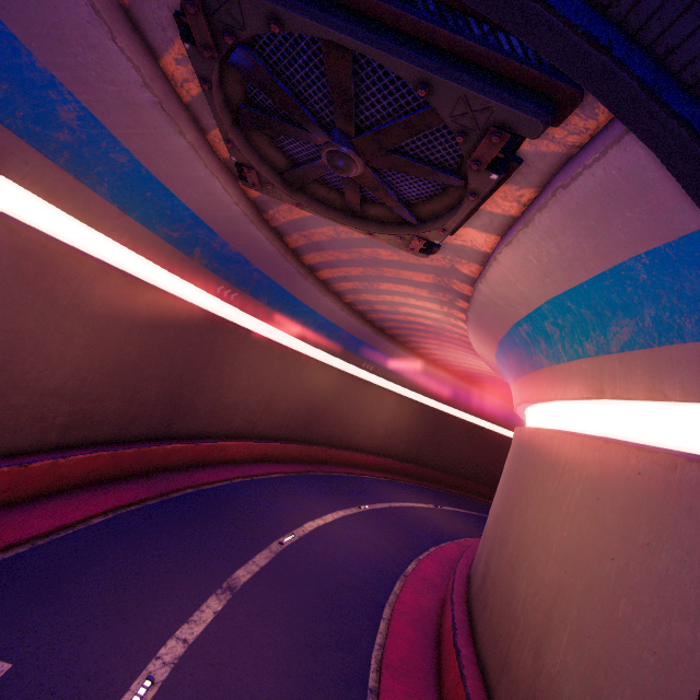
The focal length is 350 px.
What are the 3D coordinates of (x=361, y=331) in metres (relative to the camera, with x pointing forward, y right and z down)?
(25.45, 0.84, -1.31)

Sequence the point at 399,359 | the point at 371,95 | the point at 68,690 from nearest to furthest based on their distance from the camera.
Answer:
the point at 371,95 → the point at 68,690 → the point at 399,359

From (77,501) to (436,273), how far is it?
48.2ft

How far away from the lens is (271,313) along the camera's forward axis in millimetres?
20031

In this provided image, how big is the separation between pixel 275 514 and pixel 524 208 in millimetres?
15769

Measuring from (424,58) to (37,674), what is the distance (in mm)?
11769

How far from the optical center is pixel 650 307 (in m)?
5.79

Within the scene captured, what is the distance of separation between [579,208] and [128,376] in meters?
15.0

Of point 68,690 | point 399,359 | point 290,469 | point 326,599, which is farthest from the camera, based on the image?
point 399,359

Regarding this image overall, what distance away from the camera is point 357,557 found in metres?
15.3

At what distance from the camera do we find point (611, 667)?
5309 millimetres

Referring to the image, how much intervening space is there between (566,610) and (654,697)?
198 cm

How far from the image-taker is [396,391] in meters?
35.1

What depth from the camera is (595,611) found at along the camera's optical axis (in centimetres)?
595

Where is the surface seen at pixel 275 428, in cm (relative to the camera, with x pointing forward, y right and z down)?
(2431, -520, 543)

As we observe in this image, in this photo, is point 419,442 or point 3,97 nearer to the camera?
point 3,97

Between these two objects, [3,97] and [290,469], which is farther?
[290,469]

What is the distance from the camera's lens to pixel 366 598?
12.5 metres

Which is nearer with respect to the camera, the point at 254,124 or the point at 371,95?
the point at 371,95

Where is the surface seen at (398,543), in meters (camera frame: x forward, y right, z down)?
(18.56, 2.58, 10.24)

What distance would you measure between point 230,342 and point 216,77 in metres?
13.8

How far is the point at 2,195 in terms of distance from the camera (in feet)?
27.1

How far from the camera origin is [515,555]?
9.16m
